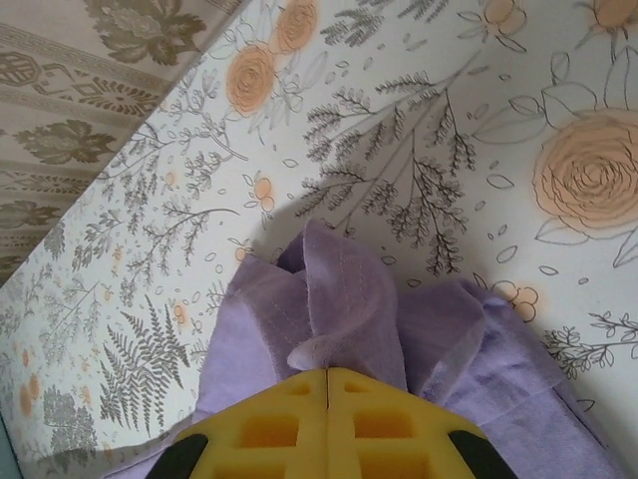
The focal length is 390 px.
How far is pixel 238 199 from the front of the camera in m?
0.235

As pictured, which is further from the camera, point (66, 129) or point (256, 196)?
point (66, 129)

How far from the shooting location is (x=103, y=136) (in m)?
0.333

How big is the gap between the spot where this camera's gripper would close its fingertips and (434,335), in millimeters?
66

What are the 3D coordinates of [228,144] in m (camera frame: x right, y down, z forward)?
(-0.057, -0.058, 0.239)

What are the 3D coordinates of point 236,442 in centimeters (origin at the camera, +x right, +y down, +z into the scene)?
(-1.4, 3.3, 6.3)

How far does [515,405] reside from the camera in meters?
0.140

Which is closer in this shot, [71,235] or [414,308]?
[414,308]

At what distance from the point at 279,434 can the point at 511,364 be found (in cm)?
10.3

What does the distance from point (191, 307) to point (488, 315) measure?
19.5 centimetres

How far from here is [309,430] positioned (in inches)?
2.54

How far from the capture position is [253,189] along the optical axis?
22.7cm

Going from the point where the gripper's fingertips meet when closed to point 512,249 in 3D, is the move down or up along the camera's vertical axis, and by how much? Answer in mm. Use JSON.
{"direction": "up", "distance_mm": 32}

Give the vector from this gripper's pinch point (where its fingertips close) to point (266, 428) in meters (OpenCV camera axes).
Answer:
(-0.011, 0.000, -0.021)

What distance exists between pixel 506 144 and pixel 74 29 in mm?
255

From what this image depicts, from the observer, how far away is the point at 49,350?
0.422 meters

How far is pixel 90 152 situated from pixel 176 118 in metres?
0.132

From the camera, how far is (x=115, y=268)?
0.329 metres

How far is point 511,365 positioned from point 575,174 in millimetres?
71

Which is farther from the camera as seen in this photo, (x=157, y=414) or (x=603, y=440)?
(x=157, y=414)

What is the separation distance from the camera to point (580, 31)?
0.131 metres

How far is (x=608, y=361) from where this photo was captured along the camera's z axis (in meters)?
0.129

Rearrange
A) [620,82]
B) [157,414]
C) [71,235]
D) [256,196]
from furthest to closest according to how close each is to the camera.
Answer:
[71,235], [157,414], [256,196], [620,82]

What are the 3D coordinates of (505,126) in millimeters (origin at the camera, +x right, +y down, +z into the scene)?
(70, -43, 146)

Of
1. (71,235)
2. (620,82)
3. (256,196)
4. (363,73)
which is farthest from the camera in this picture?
(71,235)

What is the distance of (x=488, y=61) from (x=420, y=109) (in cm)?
3.1

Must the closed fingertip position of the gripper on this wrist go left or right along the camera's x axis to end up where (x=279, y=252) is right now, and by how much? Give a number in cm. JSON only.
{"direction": "left", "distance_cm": 2.5}
